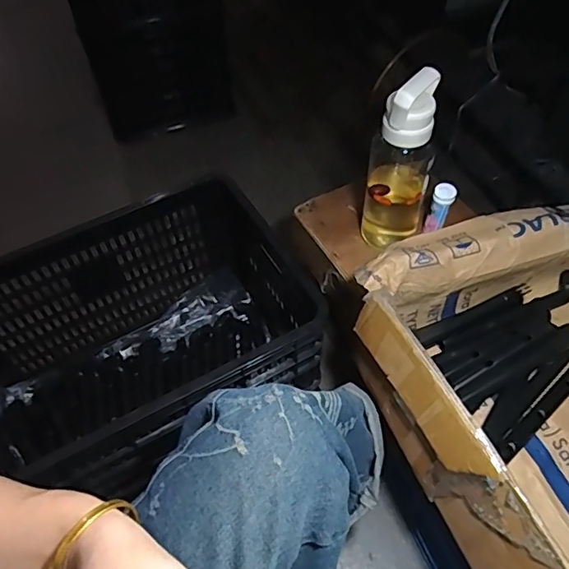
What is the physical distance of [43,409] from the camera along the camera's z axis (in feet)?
2.994

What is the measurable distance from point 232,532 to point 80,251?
0.578 metres

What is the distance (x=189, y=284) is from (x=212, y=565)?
2.354ft

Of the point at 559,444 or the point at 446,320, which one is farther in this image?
the point at 446,320

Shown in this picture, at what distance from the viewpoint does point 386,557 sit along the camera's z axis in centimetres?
80.6

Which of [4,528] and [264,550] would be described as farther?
[264,550]

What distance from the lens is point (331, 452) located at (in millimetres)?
451

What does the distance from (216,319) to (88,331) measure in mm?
250

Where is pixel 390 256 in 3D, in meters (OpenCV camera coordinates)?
(0.141, -0.038, 0.684)

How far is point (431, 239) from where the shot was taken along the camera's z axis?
27.96 inches

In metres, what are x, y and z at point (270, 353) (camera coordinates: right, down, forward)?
(-0.019, 0.092, 0.694)

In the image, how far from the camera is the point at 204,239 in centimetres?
95.3

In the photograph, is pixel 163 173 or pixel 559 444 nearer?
pixel 559 444

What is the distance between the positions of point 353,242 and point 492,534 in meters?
0.468

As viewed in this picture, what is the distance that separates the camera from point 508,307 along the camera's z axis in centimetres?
75.2

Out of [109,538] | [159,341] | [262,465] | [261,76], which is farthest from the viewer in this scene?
[261,76]

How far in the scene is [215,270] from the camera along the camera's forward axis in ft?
3.458

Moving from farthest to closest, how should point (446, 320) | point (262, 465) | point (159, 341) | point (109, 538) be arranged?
point (159, 341)
point (446, 320)
point (262, 465)
point (109, 538)

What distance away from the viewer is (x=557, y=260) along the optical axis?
73.2cm

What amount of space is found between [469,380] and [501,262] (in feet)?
0.537

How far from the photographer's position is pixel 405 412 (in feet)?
2.089

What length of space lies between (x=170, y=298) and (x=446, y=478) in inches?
26.55

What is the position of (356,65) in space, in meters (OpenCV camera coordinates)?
(0.198, -0.604, 1.424)
